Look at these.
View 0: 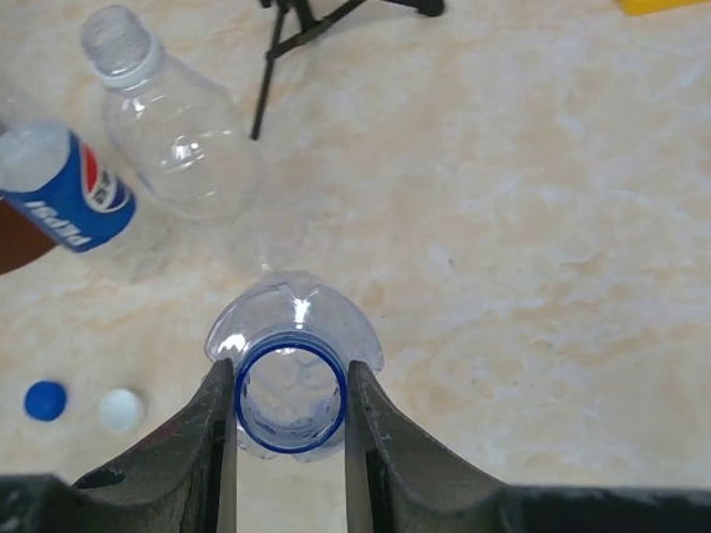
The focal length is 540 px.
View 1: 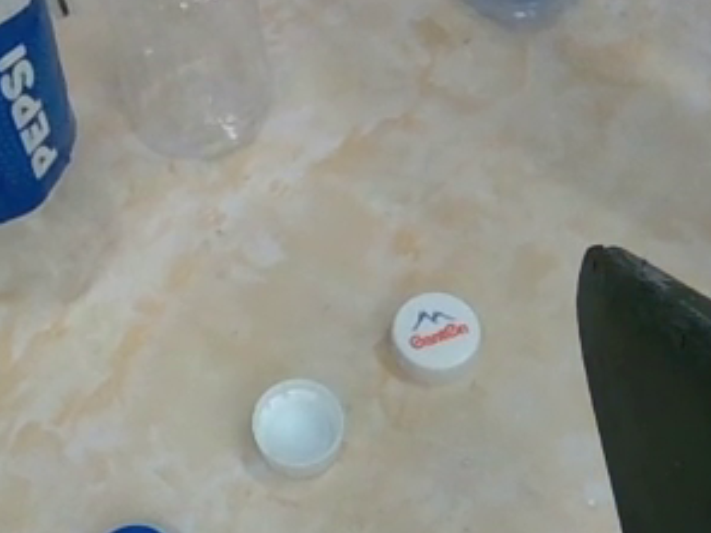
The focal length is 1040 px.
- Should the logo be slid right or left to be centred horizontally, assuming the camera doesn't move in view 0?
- Right
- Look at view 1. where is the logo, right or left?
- Left
